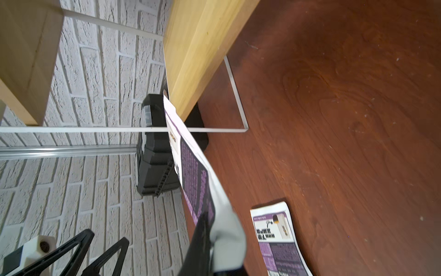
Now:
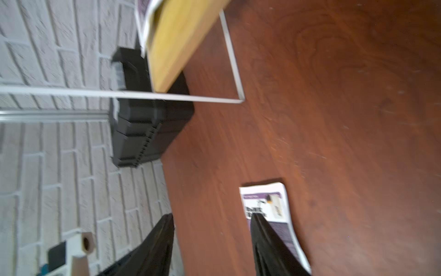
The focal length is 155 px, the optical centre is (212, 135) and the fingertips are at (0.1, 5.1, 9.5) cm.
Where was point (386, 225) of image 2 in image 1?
[381, 238]
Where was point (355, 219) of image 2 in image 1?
[353, 234]
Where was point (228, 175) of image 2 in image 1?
[239, 199]
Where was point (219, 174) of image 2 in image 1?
[231, 199]
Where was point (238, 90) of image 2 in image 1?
[243, 121]
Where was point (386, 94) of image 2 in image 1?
[355, 117]
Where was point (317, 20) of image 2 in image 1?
[296, 65]
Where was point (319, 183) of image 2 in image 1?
[317, 200]
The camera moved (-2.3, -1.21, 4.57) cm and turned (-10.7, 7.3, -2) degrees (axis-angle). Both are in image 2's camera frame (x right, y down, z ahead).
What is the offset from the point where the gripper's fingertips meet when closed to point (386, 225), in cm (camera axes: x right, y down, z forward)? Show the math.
Match in image 1: (381, 238)
Lens distortion: small
With the camera's turn undone = (381, 238) rotated by (10.7, -7.3, 2) degrees = (328, 196)
Shift in x = 328 - 386 = -58 px
Pixels from centre = 328 - 212 = 116 px
Depth = (focal length * move right - pixels from centre * move ahead) / shift = (155 * (-2.3) - 116 * 4.57) / (-58) = (-356.5 - 530.12) / (-58) = -886.62 / (-58) = 15.3 cm
Right of the camera: about 17.2 cm
Down from the camera: about 8.4 cm
From the fingertips = (right, down, depth) - fingertips = (17.2, 8.4, 15.3) - (0.1, 5.1, 9.5) = (17.1, 3.3, 5.8) cm
If I closed now, would that point be between the fingertips? no
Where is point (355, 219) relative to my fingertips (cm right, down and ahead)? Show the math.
Match in image 1: (353, 234)
Lens distortion: small
With the camera's turn undone = (353, 234) rotated by (10.7, -7.3, 2) degrees = (308, 194)
Shift in x = 308 - 355 = -47 px
Pixels from centre = 308 - 212 = 96 px
Depth = (focal length * move right - pixels from centre * move ahead) / shift = (155 * (-2.3) - 96 * 4.57) / (-47) = (-356.5 - 438.72) / (-47) = -795.22 / (-47) = 16.9 cm
Right of the camera: about 15.6 cm
Down from the camera: about 8.6 cm
From the fingertips = (right, down, depth) - fingertips = (15.6, 8.6, 16.9) - (0.1, 5.1, 9.5) = (15.5, 3.5, 7.4) cm
If I closed now, would that point be between the fingertips? no
